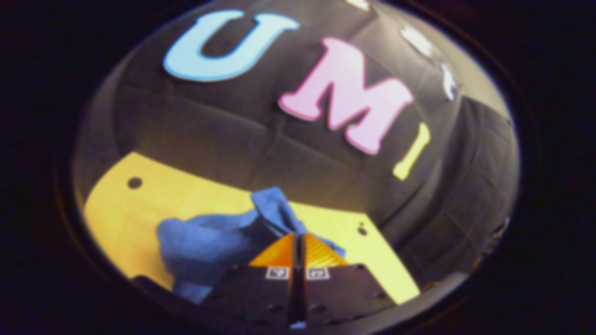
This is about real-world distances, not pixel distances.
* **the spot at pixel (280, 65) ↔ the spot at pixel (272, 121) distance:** 17 cm
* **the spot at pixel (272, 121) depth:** 37 cm
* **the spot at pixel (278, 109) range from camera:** 35 cm
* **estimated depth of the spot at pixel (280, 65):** 28 cm
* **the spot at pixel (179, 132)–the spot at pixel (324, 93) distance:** 42 cm
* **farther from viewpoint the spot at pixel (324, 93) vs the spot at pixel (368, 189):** the spot at pixel (368, 189)
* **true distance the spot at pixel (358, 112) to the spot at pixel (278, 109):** 22 cm
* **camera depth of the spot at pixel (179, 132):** 32 cm
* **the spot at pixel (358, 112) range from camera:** 36 cm
